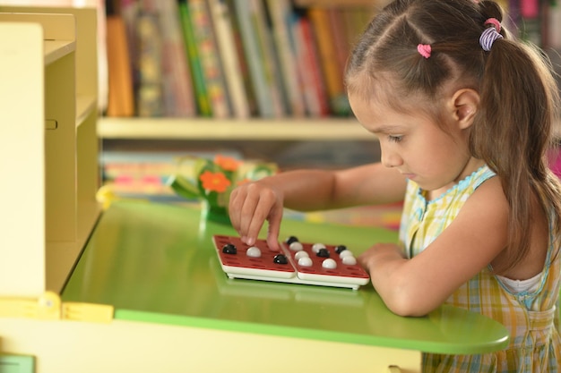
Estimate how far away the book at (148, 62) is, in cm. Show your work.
Endpoints: (148, 10), (151, 116)
Real size ≈ 21.4 cm
Apparent size = sqrt((151 - 148)^2 + (116 - 10)^2) = 106 px
Focal length ≈ 1490 px
Depth = focal length * real size / apparent size = 1490 * 21.4 / 106 = 300.8 cm
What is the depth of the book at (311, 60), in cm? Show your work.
Endpoints: (297, 17), (319, 116)
Real size ≈ 20.6 cm
Apparent size = sqrt((319 - 297)^2 + (116 - 17)^2) = 101 px
Depth = focal length * real size / apparent size = 1490 * 20.6 / 101 = 303.9 cm
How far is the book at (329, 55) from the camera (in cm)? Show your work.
Endpoints: (317, 8), (342, 115)
Real size ≈ 22.4 cm
Apparent size = sqrt((342 - 317)^2 + (115 - 8)^2) = 110 px
Depth = focal length * real size / apparent size = 1490 * 22.4 / 110 = 303.4 cm
